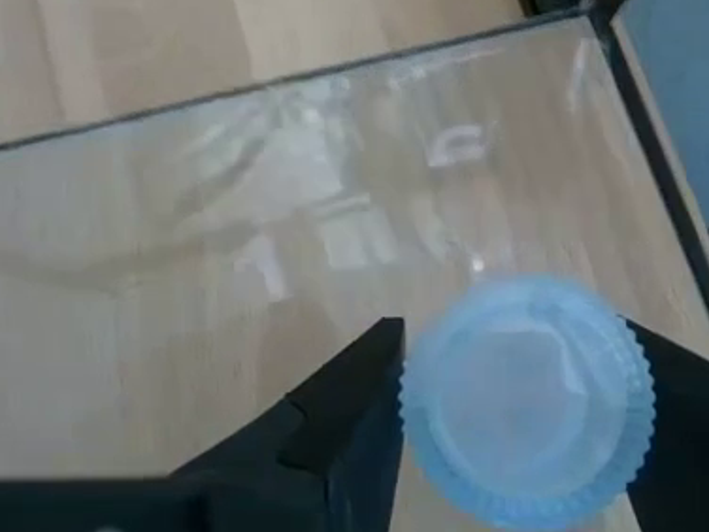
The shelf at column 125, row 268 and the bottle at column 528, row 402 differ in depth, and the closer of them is the bottle.
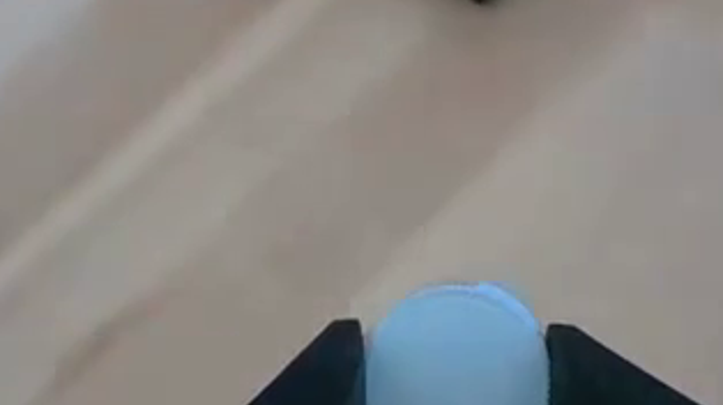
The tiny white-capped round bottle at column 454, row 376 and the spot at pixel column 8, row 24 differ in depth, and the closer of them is the tiny white-capped round bottle at column 454, row 376.
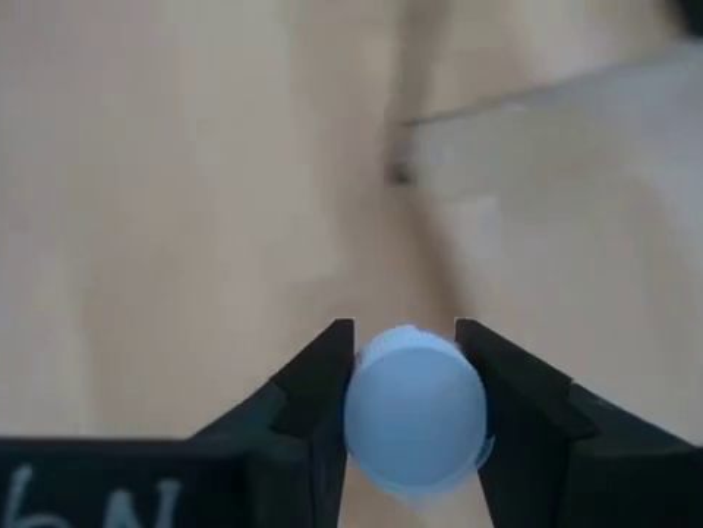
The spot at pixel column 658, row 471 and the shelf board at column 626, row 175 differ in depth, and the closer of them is the spot at pixel column 658, row 471.
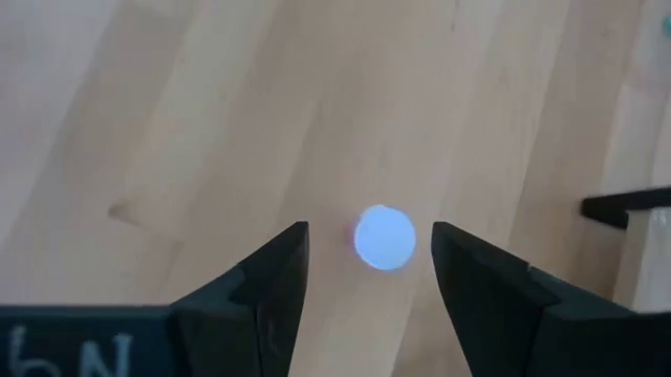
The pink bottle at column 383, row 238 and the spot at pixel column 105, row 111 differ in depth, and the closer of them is the pink bottle at column 383, row 238.
